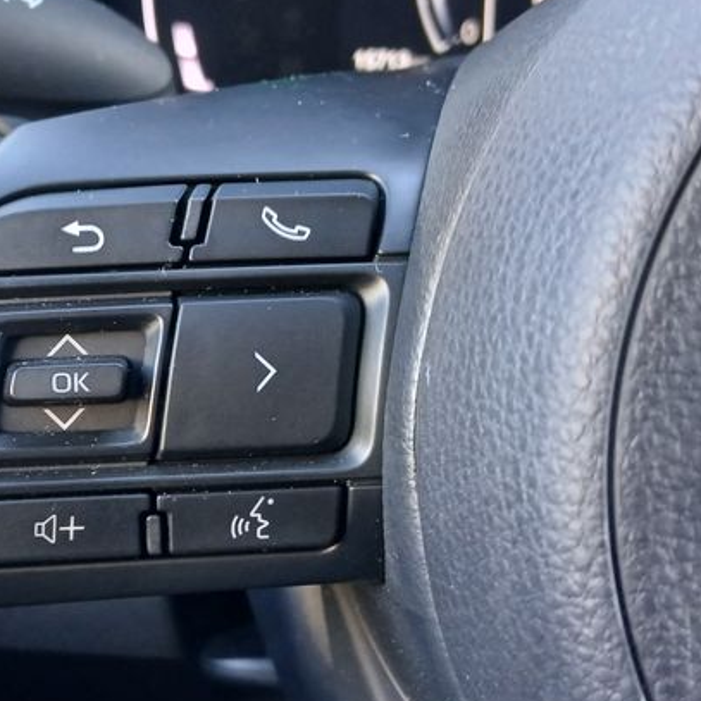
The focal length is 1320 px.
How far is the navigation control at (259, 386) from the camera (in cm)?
14.7
